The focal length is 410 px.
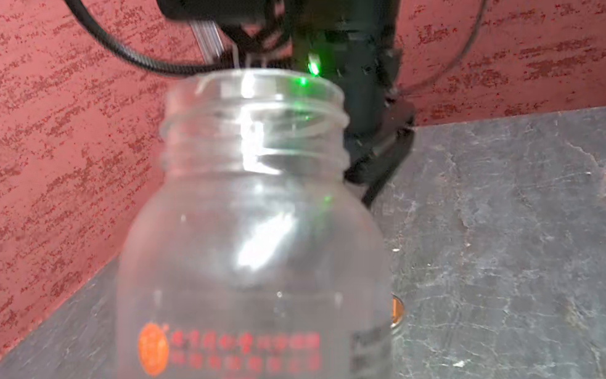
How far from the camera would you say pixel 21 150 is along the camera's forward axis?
1.769ft

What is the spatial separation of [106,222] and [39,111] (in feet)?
0.616

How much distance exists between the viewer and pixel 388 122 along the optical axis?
0.263 metres

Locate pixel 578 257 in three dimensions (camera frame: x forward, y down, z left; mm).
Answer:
(359, 52, -215)

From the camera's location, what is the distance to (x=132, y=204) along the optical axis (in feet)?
2.258

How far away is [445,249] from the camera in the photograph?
41.5 cm

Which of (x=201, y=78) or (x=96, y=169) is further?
(x=96, y=169)

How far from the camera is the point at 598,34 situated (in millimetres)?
565

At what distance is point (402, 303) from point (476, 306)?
0.186 ft

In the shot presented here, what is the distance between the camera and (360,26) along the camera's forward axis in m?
0.213

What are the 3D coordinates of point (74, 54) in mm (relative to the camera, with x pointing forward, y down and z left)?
(606, -193, 352)

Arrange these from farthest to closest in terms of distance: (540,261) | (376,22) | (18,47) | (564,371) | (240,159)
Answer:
(18,47) → (540,261) → (564,371) → (376,22) → (240,159)

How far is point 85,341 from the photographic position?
1.530ft

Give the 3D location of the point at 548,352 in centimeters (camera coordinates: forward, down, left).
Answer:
(29.8, 10.2, -16.1)

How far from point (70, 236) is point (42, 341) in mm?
156

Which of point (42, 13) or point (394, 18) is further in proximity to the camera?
point (42, 13)

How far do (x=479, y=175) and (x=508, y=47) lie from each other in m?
0.216

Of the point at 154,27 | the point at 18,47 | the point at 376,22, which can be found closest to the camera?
the point at 376,22

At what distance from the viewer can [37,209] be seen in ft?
1.830

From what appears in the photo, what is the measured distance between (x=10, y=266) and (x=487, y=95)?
72.0cm

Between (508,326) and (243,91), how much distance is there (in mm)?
322

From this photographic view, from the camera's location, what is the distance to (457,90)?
676 millimetres

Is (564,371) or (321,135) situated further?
(564,371)
